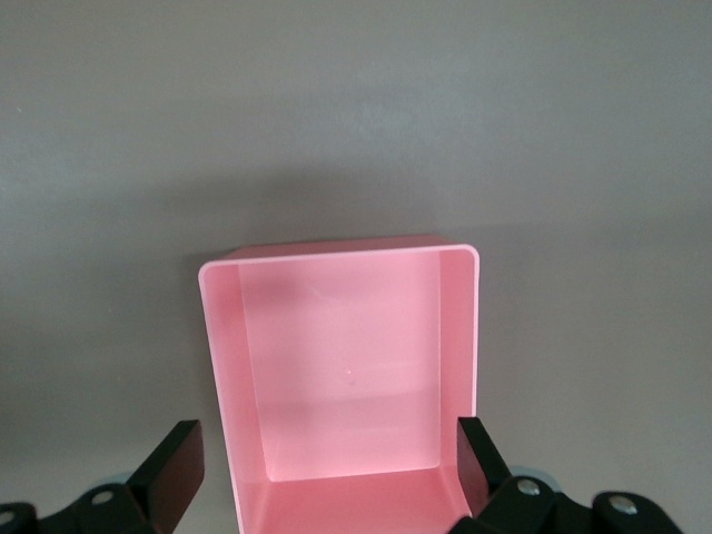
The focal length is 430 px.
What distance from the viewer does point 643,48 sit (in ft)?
1.378

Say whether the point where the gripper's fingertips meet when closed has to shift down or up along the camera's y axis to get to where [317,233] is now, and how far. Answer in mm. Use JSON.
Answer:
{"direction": "up", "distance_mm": 97}

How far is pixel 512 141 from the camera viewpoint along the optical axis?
1.437ft

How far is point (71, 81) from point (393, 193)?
324 millimetres

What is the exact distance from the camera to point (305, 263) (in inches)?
18.16

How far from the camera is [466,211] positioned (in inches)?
17.92

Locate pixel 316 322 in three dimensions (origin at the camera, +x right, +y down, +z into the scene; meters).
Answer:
(-0.047, 0.059, 0.482)

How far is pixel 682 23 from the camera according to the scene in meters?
0.416

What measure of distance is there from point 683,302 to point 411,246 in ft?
1.175

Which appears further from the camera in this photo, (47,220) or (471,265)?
(47,220)

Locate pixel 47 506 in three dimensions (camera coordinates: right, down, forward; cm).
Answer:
(-38.4, 29.4, 52.7)

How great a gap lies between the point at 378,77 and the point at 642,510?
0.403 meters

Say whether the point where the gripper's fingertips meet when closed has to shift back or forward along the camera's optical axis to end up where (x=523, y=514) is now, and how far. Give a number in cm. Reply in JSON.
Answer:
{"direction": "back", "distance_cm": 7.0}

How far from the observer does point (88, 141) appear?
1.366ft

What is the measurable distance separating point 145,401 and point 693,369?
66.1cm

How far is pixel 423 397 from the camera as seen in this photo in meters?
0.515

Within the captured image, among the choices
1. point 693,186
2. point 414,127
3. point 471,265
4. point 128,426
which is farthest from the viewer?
point 128,426

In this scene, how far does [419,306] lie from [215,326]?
22.0 cm

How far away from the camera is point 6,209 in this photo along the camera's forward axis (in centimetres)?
43.0

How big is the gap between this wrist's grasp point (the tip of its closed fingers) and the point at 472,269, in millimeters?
251

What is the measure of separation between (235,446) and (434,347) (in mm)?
238

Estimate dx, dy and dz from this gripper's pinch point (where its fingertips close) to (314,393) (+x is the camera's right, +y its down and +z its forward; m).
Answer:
(-0.041, 0.087, 0.342)

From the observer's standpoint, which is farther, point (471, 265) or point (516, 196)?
point (516, 196)

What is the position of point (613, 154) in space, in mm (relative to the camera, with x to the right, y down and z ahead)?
(267, -120, 447)

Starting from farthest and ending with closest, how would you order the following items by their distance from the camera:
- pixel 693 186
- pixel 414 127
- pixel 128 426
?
pixel 128 426 → pixel 693 186 → pixel 414 127

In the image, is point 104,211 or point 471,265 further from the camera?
point 104,211

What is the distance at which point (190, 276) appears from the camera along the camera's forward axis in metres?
0.458
